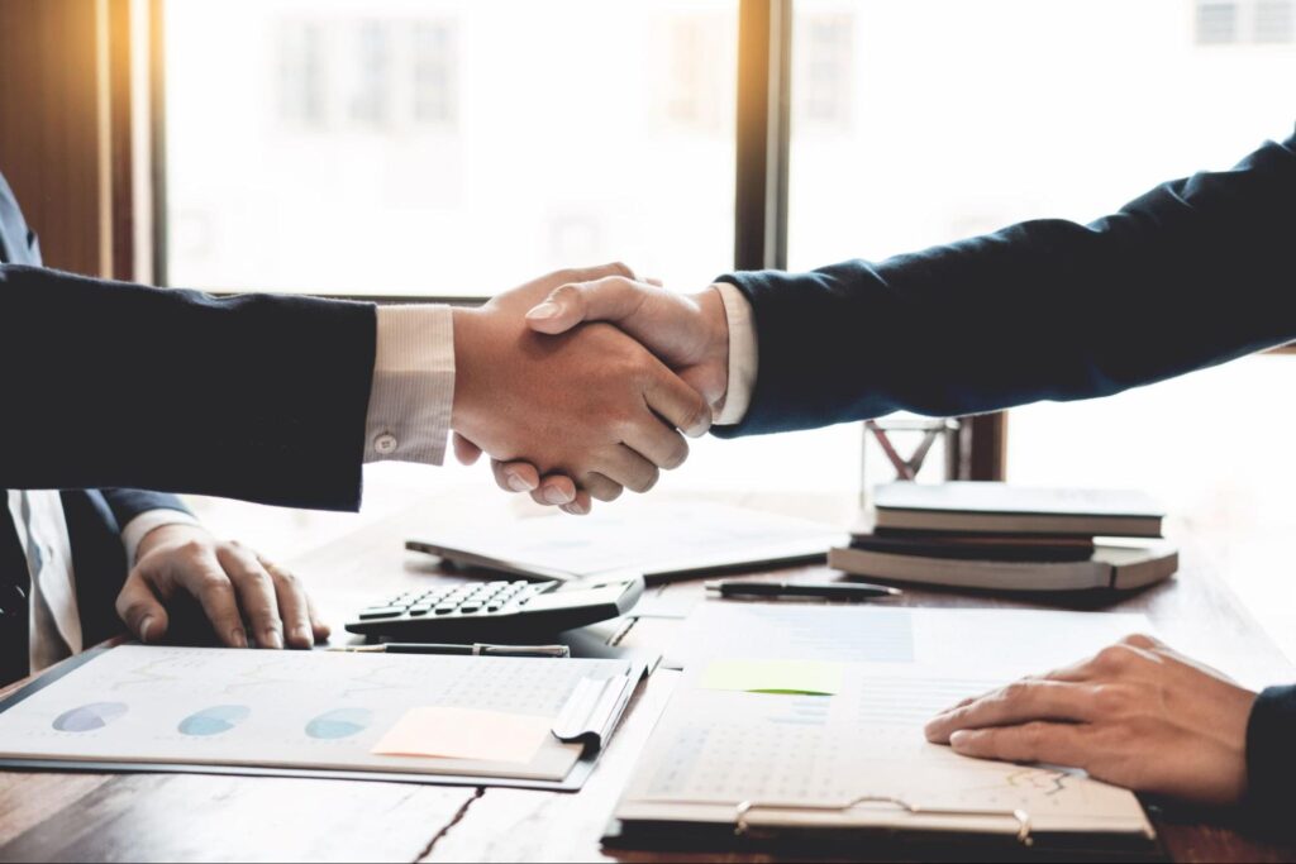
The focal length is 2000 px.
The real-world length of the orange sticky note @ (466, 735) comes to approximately 8 cm.
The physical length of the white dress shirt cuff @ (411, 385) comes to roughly 9 cm.
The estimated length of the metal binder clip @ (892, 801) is 11 cm.
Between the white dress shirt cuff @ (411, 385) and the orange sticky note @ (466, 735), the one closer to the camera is the orange sticky note.
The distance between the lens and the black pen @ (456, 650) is 101 cm.
